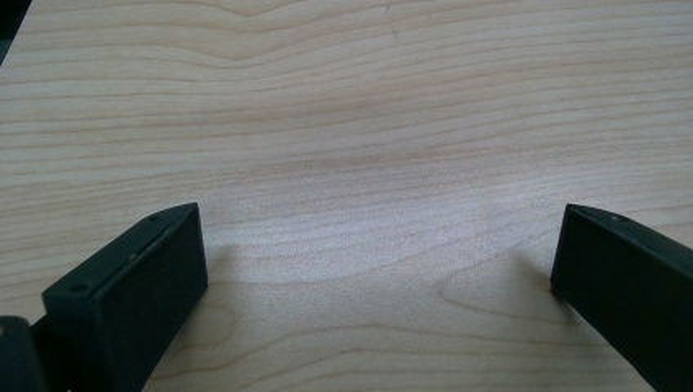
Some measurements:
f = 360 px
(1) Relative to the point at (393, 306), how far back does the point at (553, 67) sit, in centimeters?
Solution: 3.6 cm
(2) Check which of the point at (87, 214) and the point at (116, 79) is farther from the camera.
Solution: the point at (116, 79)
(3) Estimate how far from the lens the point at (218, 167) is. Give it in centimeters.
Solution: 11.3 cm
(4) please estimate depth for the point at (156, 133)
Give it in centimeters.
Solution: 11.9 cm
